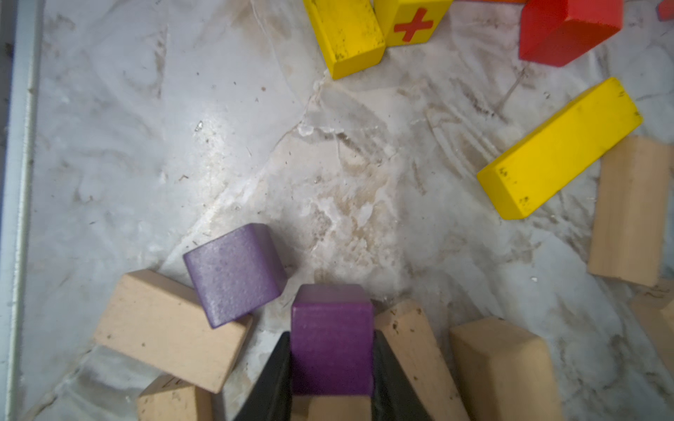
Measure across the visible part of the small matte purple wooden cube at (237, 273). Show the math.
Real span ≈ 3.0 cm
Edge pixels: (222, 236), (253, 310)
Span in pixels = √((253 − 222)² + (310 − 236)²) = 80 px
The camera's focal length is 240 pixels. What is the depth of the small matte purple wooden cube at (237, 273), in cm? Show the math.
Distance = focal length × real span ÷ span in pixels = 240 × 3.0 ÷ 80 = 9.0 cm
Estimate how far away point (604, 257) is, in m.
0.131
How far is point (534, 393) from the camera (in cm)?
10.1
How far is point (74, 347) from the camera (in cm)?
11.4
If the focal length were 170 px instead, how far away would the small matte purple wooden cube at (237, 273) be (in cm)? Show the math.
Distance = focal length × real span ÷ span in pixels = 170 × 3.0 ÷ 80 = 6.4 cm
